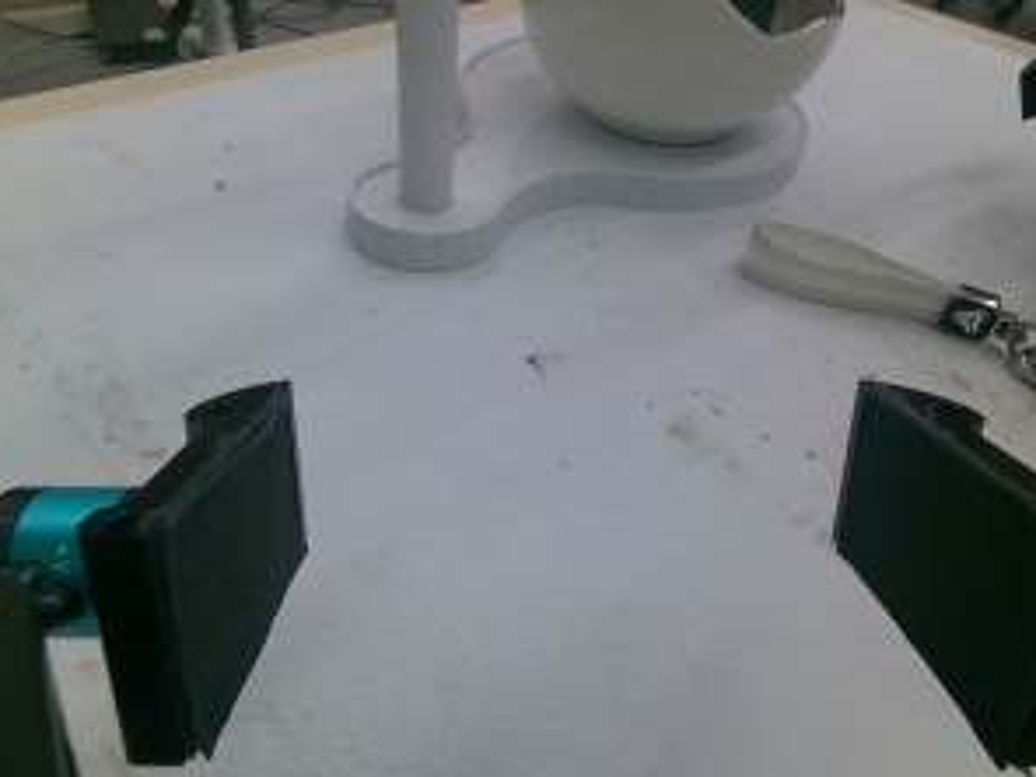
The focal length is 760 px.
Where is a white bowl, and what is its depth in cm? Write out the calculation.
Location: (677, 68)
Edge pixels: (547, 71), (813, 71)
Size in pixels = 813 - 547 = 266 px
Real size ≈ 10.7 cm
Depth = focal length × real size / size in pixels = 760 × 10.7 / 266 = 30.6 cm
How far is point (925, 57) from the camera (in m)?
0.502
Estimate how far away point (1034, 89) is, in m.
0.323
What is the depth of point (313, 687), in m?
0.164
